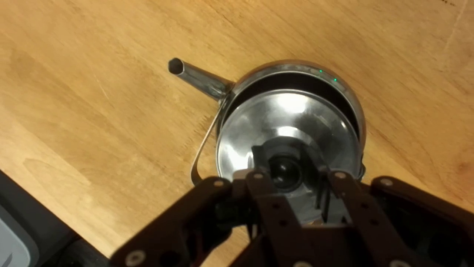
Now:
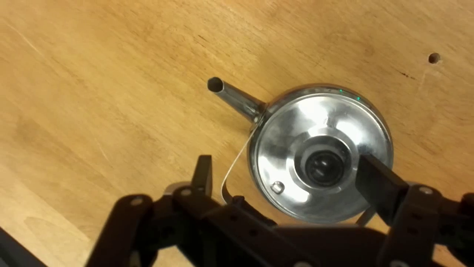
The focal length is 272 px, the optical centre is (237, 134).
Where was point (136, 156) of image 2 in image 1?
[138, 94]
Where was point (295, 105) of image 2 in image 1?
moved
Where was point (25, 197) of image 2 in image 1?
[23, 138]
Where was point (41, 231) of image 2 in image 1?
[41, 173]
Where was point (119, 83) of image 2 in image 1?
[119, 12]
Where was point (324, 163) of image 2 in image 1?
moved
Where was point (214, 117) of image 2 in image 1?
[223, 51]
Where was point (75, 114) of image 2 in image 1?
[72, 48]
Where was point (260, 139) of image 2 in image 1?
moved
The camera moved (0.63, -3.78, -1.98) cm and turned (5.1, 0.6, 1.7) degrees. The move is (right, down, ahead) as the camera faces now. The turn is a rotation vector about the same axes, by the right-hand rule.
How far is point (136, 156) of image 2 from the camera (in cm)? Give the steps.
Same point in image 1: (138, 94)
Lens distortion: small
Corrected for the turn = (138, 94) rotated by (-5.1, -0.6, -1.7) degrees = (135, 121)
Shift in y = 121 - 156 = -35 px
Pixels from centre = 121 - 134 = -13 px
Depth = (focal length * move down - pixels from centre * move ahead) / shift = (272 * (-3.78) - (-13) * (-1.98)) / (-35) = (-1028.16 - 25.74) / (-35) = -1053.9 / (-35) = 30.1 cm
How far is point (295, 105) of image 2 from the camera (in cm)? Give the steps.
Same point in image 1: it moved, so can't triangulate
Estimated depth: about 18.9 cm
